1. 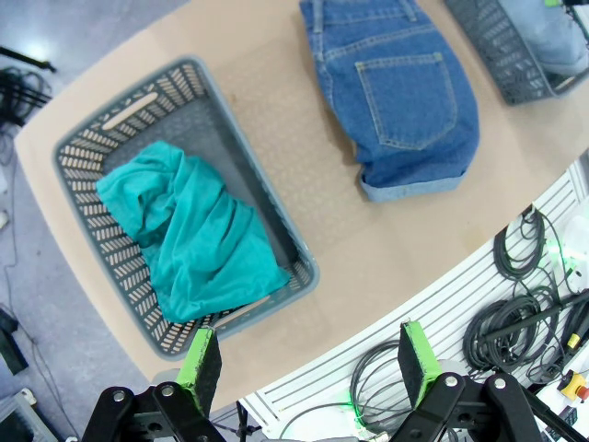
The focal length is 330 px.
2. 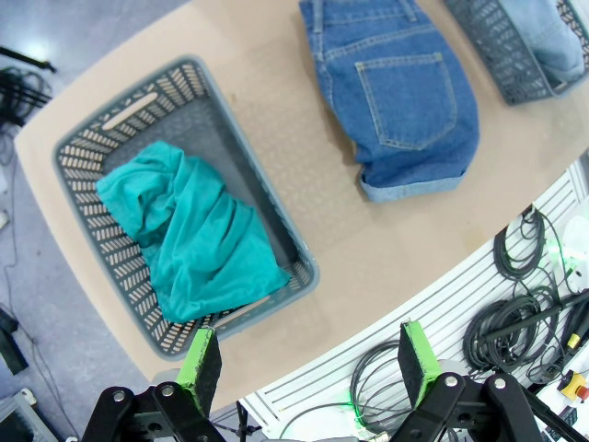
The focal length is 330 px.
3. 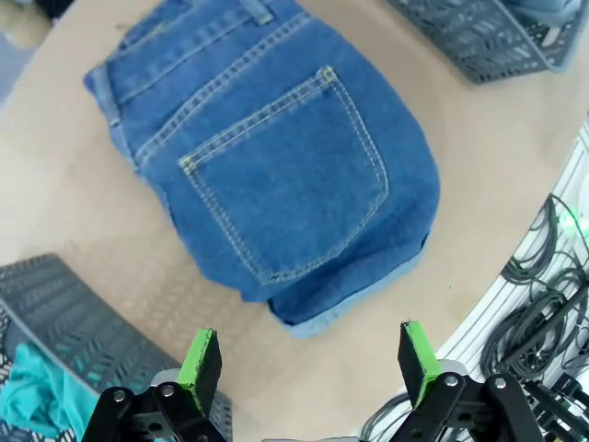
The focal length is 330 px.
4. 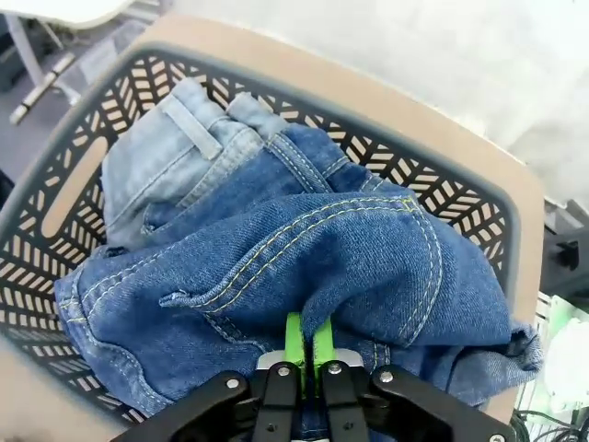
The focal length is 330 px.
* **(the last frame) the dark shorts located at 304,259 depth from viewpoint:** 11.8 centimetres
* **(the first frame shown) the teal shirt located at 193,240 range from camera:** 38.1 centimetres
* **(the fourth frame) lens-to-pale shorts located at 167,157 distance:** 19.9 centimetres
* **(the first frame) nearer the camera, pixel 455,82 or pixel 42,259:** pixel 455,82
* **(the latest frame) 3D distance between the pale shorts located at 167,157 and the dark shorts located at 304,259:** 12.9 centimetres
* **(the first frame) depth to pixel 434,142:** 42.1 centimetres
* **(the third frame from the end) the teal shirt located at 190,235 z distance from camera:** 38.8 centimetres
